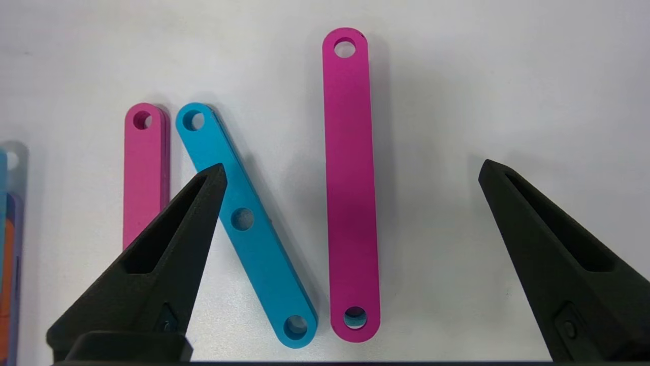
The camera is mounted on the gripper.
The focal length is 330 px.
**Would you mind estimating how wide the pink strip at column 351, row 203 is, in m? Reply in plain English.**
The pink strip at column 351, row 203 is approximately 0.020 m in width.

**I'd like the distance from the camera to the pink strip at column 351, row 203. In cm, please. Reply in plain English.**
Seen from the camera, the pink strip at column 351, row 203 lies at a depth of 13.6 cm.

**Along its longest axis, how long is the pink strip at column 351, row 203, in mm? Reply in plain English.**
The physical length of the pink strip at column 351, row 203 comes to roughly 132 mm.

